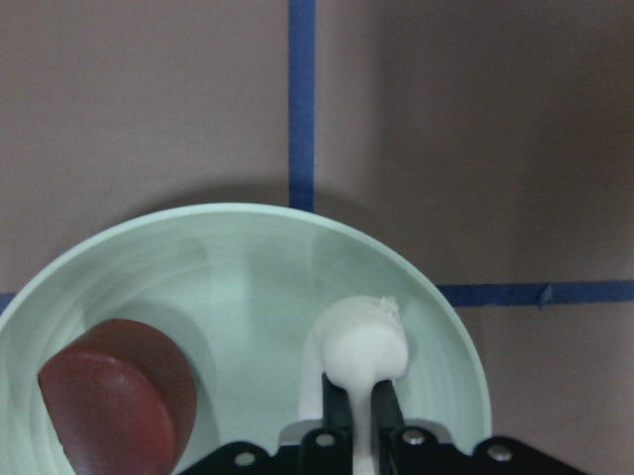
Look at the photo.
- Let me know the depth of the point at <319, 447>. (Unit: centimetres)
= 11.0
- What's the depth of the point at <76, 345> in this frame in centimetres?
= 15.5
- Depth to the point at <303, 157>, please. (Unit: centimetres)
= 17.9
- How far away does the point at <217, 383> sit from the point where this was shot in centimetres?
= 19.2
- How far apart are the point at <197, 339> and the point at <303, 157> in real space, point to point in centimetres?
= 8.5
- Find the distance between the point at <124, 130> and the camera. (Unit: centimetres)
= 17.2
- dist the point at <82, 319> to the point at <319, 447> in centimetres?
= 11.2
